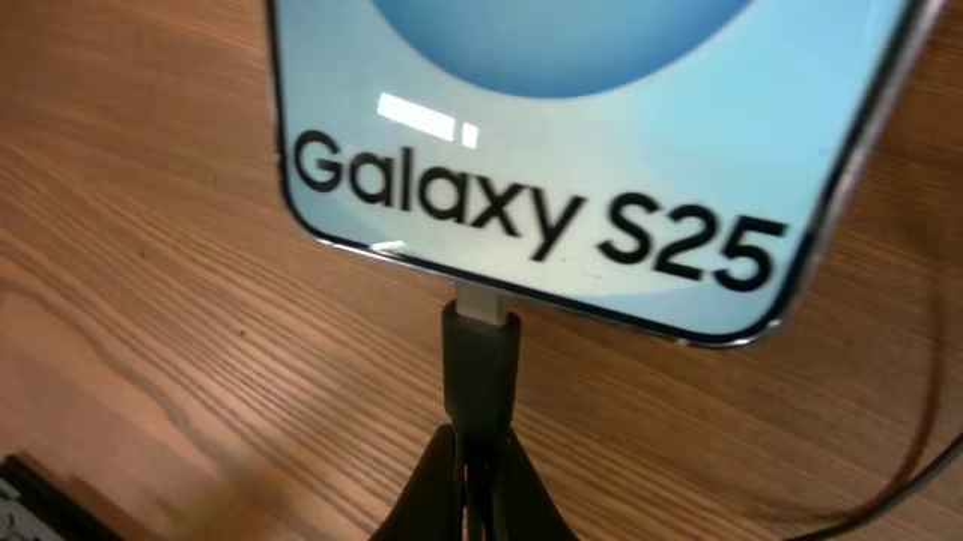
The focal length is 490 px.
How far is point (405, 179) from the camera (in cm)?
5.9
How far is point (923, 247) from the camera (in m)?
0.214
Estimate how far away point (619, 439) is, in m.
0.247
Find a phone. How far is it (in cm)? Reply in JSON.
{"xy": [590, 155], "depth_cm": 5.1}
